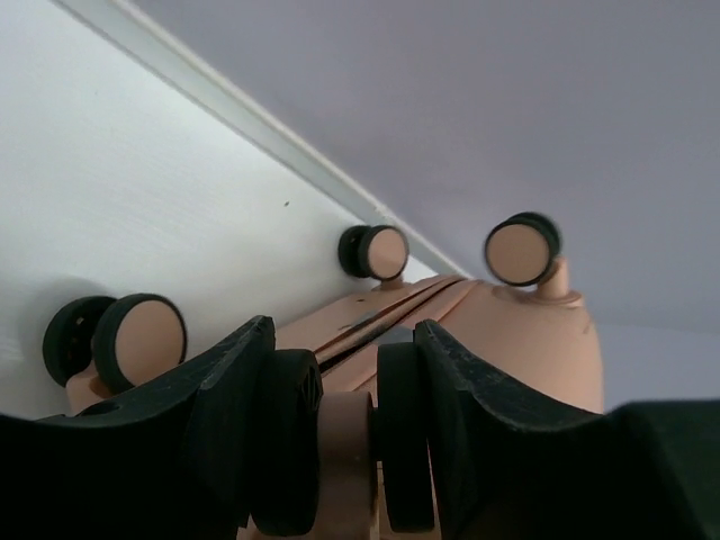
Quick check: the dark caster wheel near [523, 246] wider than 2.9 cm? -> Yes.
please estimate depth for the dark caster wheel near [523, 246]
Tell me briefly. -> Depth: 34.5 cm.
